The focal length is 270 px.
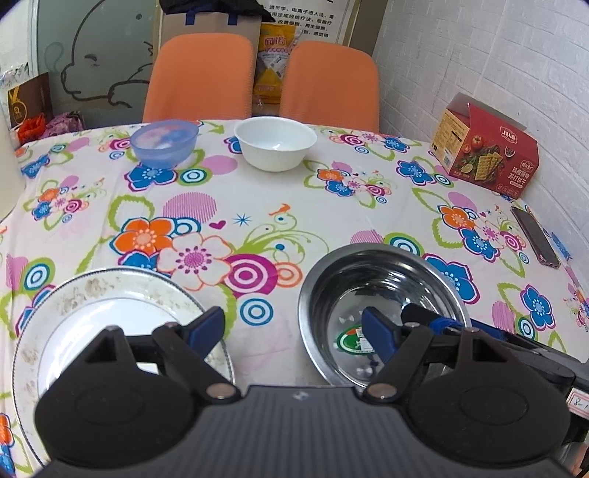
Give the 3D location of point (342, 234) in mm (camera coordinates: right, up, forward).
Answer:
(44, 12, 311)

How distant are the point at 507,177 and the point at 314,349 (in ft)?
1.92

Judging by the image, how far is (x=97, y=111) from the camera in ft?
3.57

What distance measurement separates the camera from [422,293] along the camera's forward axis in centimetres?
23.6

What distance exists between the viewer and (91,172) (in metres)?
0.31

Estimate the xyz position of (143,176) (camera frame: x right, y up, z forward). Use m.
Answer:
(-0.220, 0.094, 0.323)

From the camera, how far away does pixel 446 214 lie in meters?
0.39

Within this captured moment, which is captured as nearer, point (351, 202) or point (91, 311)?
point (91, 311)

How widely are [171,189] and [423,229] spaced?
13.20 inches

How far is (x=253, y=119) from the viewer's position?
1.251 feet

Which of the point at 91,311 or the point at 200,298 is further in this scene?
the point at 200,298

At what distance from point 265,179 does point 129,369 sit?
32.4 centimetres

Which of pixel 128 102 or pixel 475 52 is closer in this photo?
pixel 475 52

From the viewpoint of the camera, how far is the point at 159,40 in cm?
88.9

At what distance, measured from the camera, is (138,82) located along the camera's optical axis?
3.531ft

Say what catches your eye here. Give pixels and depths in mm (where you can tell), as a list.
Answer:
- phone (536, 235): 403 mm
- blue translucent bowl (164, 142)
- white bowl (276, 147)
- speckled white plate (74, 302): 157 mm
- red cracker box (486, 154): 446 mm
- steel bowl (368, 272): 241 mm

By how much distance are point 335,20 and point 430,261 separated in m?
1.34

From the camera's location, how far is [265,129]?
39.5 cm
